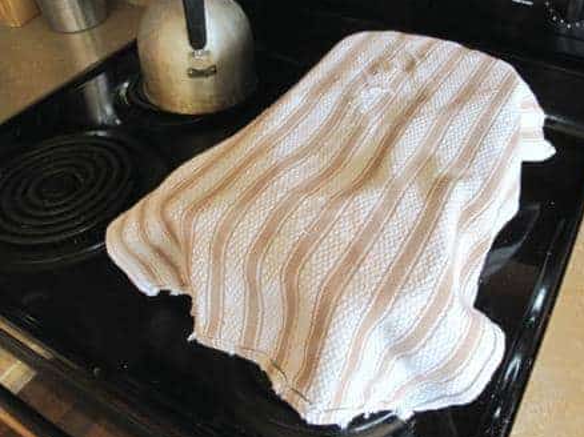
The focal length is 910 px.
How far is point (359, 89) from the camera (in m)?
1.047
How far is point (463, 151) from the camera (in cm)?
96.8
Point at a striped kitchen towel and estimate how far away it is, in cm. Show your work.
Pixel: (351, 228)
Edge pixels: (207, 344), (523, 84)
Apparent size = √((523 − 207)² + (344 − 84)²) = 409 px
Actual size ≈ 40.5 cm
Distance from the camera = focal length × actual size ÷ apparent size = 910 × 40.5 ÷ 409 = 90.1 cm
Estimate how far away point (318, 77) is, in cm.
107.7
